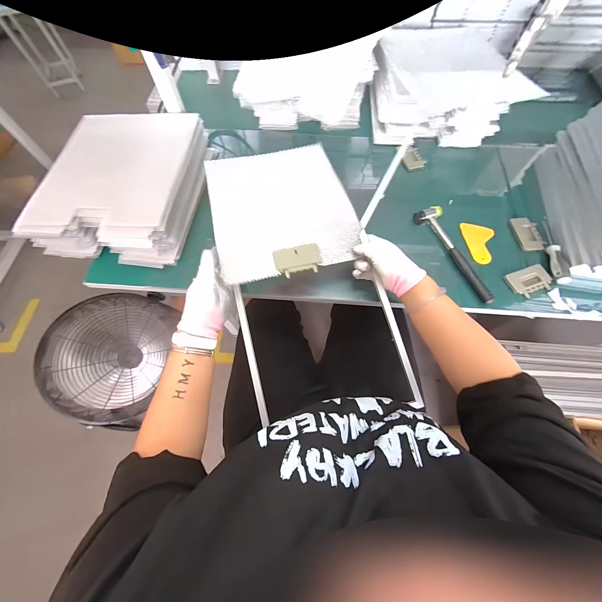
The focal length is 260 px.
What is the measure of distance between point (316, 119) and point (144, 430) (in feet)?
2.653

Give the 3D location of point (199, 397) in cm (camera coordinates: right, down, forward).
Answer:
(-15.6, 14.8, 40.0)

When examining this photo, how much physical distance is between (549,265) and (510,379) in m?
0.354

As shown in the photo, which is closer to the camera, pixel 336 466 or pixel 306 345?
pixel 336 466

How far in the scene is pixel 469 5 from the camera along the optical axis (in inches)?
29.57

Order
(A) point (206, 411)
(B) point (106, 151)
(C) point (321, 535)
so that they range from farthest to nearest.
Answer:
(B) point (106, 151), (A) point (206, 411), (C) point (321, 535)

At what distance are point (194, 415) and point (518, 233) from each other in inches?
29.15

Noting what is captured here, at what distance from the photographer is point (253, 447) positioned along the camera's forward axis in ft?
0.924

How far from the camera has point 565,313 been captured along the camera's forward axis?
51.1 cm

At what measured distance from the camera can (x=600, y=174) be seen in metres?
0.492

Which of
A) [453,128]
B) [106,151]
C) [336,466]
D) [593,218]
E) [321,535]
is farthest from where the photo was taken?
[453,128]

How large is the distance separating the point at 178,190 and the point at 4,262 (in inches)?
54.27

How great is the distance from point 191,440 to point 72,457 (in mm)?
1703

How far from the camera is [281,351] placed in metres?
0.620

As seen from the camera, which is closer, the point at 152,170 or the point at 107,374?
the point at 152,170

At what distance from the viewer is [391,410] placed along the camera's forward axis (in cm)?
36.0

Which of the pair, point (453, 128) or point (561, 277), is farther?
point (453, 128)

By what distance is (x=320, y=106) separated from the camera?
2.257ft

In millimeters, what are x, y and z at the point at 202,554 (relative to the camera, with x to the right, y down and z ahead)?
(-68, 174, 178)

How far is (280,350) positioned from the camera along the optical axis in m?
0.621

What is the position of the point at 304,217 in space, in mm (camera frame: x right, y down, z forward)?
(7, -171, 536)

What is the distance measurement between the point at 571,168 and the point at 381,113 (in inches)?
17.23

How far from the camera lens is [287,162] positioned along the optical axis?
607mm
